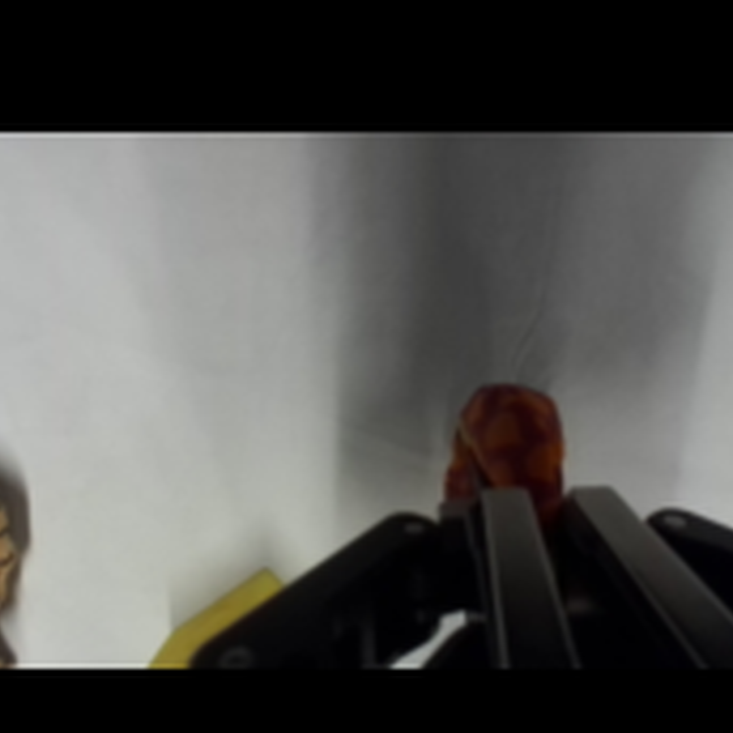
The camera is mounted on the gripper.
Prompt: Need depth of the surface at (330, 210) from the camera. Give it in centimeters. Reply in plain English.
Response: From the lens, the surface at (330, 210) is about 19.4 cm away.

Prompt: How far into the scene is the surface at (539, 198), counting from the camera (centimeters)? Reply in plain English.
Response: Relative to the camera, the surface at (539, 198) sits at a depth of 18.6 cm.

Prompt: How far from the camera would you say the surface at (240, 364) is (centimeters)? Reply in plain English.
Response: Along the camera's viewing axis, the surface at (240, 364) is 20.4 cm out.

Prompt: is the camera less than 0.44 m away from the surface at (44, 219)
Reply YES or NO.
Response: YES

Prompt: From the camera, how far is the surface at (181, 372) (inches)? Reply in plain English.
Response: The depth of the surface at (181, 372) is 8.2 in.

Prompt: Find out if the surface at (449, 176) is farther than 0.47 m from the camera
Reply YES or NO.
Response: NO

